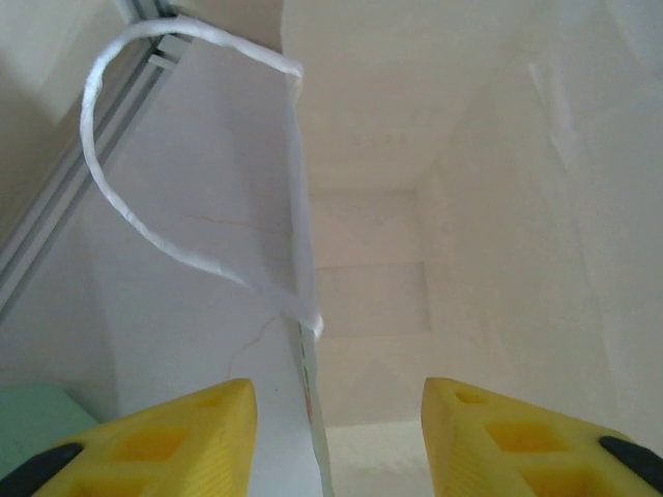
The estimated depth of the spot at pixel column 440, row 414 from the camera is 3.1 inches.
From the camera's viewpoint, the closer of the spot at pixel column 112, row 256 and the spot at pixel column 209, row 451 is the spot at pixel column 209, row 451.
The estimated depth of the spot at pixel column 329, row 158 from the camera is 12.8 inches.
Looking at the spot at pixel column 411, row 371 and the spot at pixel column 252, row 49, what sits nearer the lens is the spot at pixel column 411, row 371.
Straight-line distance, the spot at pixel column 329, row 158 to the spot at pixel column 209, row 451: 11.1 inches.
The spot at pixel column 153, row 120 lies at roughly 15.6 inches from the camera.
